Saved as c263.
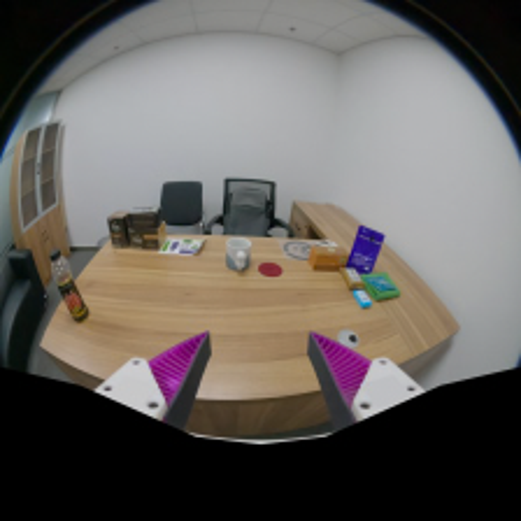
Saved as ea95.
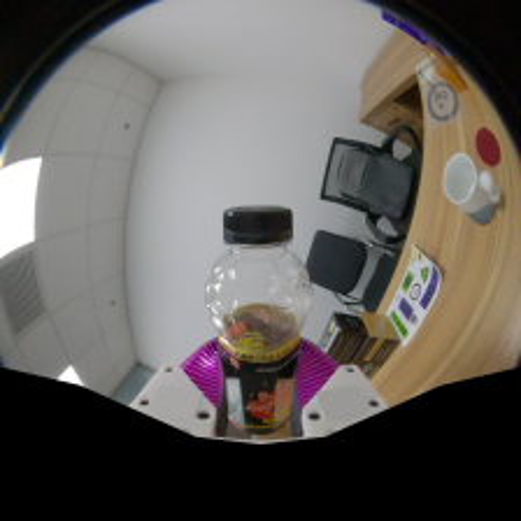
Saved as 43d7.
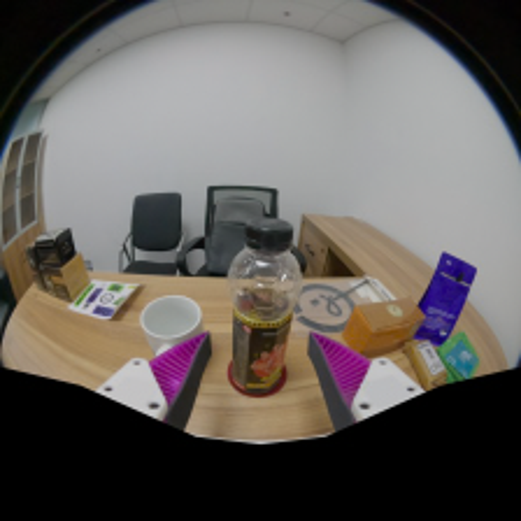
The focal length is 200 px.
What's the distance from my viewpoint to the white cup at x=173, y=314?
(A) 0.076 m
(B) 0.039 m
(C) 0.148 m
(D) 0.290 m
(D) 0.290 m
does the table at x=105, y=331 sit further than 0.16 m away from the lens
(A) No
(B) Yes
(B) Yes
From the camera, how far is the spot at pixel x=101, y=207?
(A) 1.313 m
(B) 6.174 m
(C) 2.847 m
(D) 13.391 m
(A) 1.313 m
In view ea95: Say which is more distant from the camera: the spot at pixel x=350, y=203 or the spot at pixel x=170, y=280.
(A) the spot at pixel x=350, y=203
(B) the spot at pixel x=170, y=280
(B) the spot at pixel x=170, y=280
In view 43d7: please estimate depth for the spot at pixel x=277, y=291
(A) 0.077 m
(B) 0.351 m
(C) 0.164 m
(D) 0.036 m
(C) 0.164 m
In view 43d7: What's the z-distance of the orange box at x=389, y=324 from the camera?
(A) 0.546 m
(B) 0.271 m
(B) 0.271 m
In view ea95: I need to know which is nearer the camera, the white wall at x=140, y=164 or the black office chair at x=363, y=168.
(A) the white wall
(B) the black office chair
(B) the black office chair
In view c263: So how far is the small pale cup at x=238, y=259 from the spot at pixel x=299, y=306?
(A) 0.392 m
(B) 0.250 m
(B) 0.250 m
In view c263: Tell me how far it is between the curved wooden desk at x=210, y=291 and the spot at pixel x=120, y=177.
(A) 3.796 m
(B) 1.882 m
(B) 1.882 m
